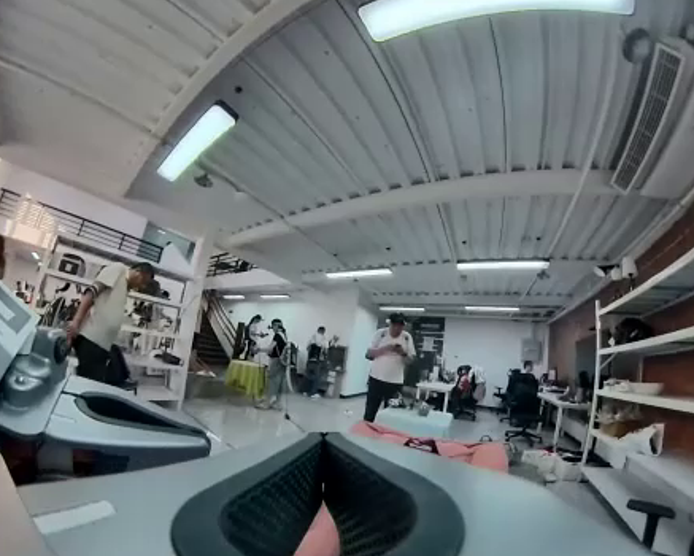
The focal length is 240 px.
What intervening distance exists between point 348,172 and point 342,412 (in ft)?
13.15

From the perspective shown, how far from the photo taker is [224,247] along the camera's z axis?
4163 mm

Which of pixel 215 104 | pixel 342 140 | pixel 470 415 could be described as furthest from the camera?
pixel 470 415

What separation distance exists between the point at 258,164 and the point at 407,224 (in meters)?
2.04

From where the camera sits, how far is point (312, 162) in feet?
7.83

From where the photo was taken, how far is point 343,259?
15.813 feet

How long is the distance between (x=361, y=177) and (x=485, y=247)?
7.399ft

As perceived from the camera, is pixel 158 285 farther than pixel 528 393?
No

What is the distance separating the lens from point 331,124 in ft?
6.29

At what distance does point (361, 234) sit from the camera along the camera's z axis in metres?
3.74

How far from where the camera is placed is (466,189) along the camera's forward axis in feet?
7.34

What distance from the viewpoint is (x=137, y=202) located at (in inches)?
109.79

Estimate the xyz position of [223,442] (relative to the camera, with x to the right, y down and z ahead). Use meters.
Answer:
(-1.321, 1.743, 1.986)

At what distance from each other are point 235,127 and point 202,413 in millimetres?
3485

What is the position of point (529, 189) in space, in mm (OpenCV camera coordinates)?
(1675, -853, 1935)

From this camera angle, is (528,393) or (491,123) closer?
(491,123)

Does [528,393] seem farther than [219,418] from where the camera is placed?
Yes

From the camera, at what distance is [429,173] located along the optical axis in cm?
231.5

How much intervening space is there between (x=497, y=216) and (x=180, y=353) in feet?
15.89

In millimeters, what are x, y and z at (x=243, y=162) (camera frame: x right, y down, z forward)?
(-1087, -1285, 2397)

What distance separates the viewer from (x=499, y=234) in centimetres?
311.0

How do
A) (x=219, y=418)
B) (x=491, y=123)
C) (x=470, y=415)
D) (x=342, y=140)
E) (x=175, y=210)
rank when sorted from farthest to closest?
(x=470, y=415) > (x=175, y=210) > (x=219, y=418) > (x=342, y=140) > (x=491, y=123)

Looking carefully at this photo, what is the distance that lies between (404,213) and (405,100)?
5.137ft
